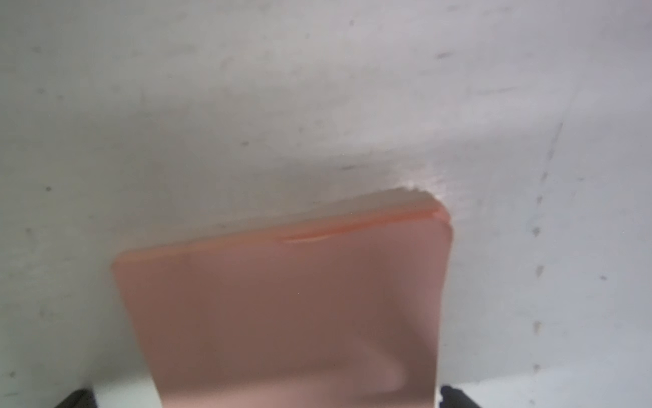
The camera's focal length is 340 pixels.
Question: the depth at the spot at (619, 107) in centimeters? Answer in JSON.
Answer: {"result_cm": 8.4}

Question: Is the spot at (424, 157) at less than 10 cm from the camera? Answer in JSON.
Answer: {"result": true}

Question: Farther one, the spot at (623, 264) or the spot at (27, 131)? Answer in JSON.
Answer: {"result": "spot at (623, 264)"}

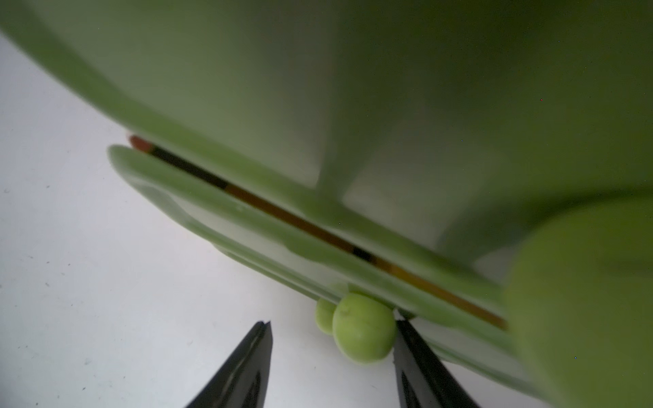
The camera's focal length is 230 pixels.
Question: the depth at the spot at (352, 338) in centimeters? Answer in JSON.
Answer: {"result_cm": 8.8}

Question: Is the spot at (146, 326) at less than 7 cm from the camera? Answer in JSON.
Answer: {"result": false}

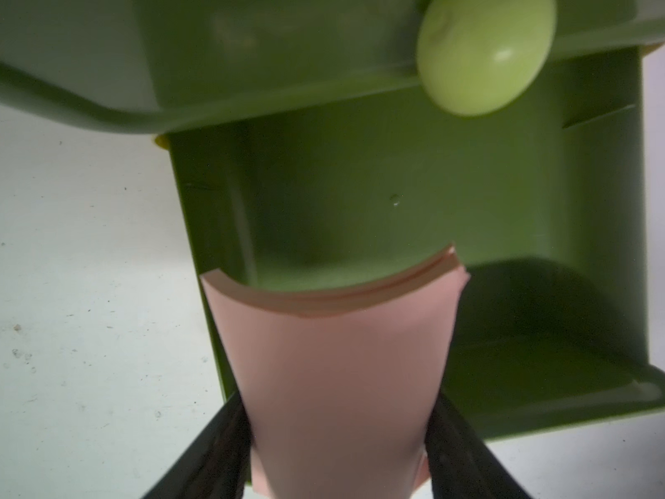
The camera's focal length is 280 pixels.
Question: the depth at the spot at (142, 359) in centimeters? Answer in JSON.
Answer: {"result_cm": 18.3}

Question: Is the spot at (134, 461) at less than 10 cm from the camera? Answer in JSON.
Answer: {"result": false}

